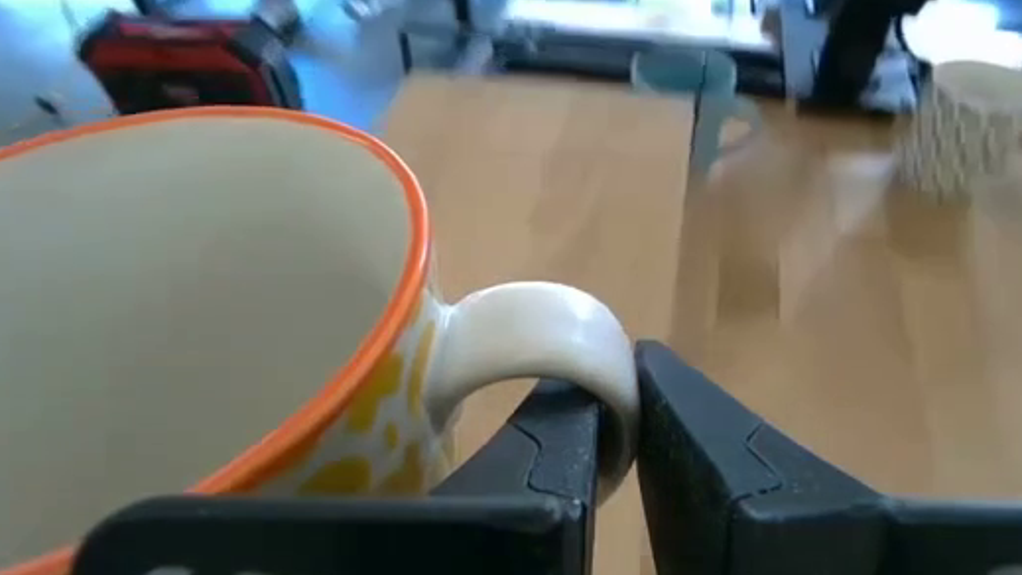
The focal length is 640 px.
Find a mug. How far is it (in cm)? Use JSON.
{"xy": [975, 117], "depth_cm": 48.9}
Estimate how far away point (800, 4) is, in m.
0.76
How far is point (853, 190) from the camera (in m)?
0.58
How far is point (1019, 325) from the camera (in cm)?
47.2
